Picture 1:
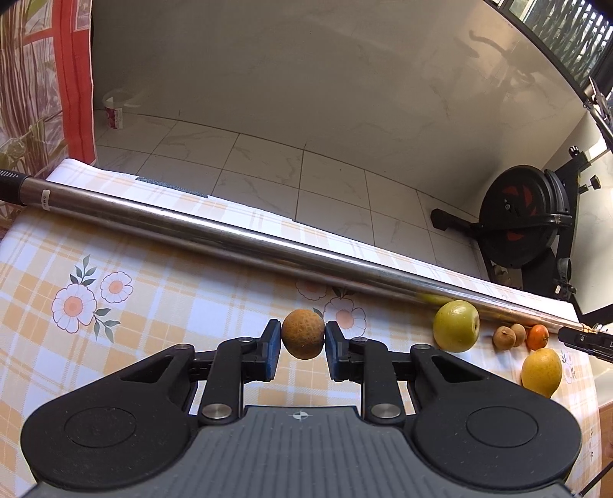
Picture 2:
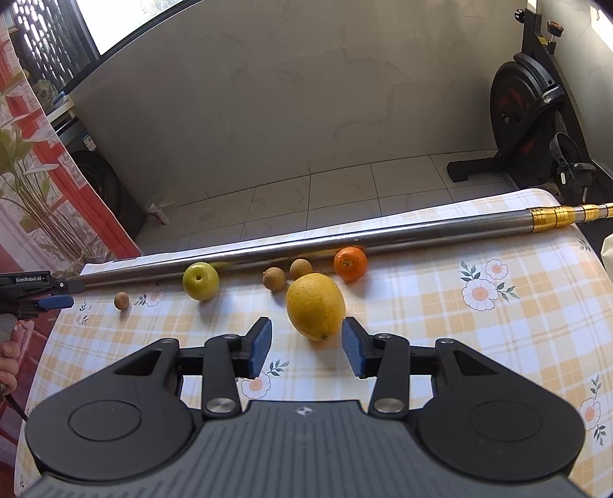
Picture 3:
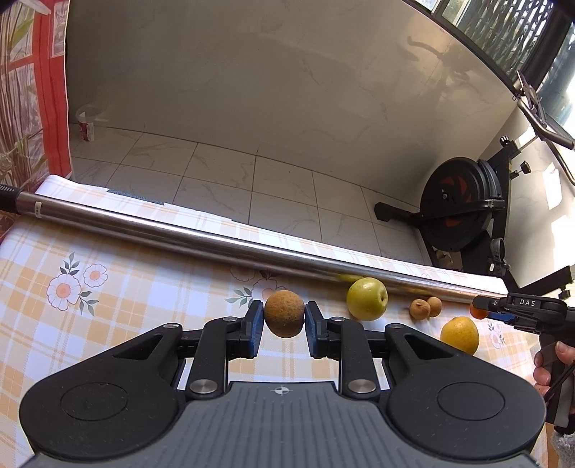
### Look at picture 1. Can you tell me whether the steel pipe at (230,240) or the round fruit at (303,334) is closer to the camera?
I'd say the round fruit.

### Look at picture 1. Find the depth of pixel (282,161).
Close to 113.0 cm.

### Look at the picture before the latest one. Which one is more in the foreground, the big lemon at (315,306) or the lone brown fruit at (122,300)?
The big lemon sits closer.

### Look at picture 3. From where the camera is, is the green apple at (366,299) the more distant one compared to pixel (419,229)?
Nope.

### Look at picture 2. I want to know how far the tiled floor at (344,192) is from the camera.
The camera is 121.7 cm from the tiled floor at (344,192).

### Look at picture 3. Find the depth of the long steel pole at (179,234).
Maybe 25.4 cm.

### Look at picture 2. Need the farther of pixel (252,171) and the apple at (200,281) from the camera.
Pixel (252,171) is more distant.

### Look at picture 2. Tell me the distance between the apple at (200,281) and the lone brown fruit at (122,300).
Somewhere around 17.2 cm.

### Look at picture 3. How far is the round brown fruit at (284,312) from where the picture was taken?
13.5 cm, roughly.

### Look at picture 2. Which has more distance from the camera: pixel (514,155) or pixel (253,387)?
That's pixel (514,155).

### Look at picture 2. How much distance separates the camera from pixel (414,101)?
Its depth is about 104.7 cm.

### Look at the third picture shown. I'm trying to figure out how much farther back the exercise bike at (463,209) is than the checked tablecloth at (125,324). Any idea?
79.2 cm behind.

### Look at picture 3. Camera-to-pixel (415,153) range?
I'd estimate 125.2 cm.

